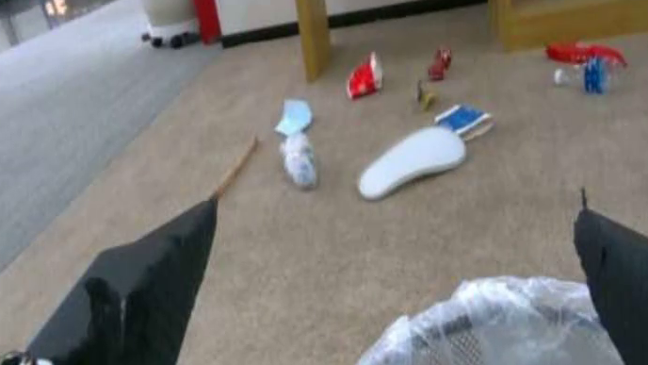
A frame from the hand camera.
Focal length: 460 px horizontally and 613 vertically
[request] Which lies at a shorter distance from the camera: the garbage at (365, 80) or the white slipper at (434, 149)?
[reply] white slipper
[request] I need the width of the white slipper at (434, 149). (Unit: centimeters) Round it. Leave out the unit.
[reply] 8
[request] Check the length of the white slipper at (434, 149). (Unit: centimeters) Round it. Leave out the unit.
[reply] 24
